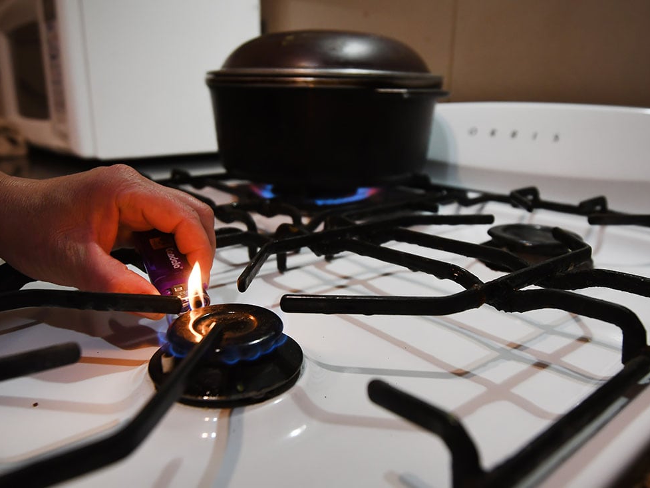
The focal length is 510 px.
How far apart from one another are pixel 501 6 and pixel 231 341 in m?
0.79

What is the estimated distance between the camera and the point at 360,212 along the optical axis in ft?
1.98

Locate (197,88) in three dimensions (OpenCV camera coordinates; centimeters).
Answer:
(-24, -30, 97)

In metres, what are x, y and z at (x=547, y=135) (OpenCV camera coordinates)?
(0.31, -0.15, 0.72)

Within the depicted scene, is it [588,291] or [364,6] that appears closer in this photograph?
[588,291]

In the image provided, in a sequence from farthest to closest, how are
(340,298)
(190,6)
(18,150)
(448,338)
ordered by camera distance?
(18,150)
(190,6)
(448,338)
(340,298)

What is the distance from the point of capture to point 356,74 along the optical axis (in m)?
0.58

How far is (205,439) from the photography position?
9.9 inches

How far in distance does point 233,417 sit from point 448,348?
155 mm

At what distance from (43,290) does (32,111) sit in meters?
1.02

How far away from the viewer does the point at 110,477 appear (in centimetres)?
23

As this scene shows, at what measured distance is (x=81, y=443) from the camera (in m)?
0.25

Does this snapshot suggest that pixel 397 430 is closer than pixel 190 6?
Yes

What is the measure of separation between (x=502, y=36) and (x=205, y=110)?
0.55 metres

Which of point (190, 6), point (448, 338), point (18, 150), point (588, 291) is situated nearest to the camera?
point (448, 338)

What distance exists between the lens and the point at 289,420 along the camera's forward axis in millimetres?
265

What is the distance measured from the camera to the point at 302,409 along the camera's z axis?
0.27 metres

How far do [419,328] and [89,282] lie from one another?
0.24m

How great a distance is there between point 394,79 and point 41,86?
0.84m

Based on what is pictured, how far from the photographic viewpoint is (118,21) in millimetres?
853

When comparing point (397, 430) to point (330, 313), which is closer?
point (397, 430)

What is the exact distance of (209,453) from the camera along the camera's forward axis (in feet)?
0.80

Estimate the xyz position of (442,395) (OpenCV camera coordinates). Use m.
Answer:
(0.07, 0.09, 0.29)
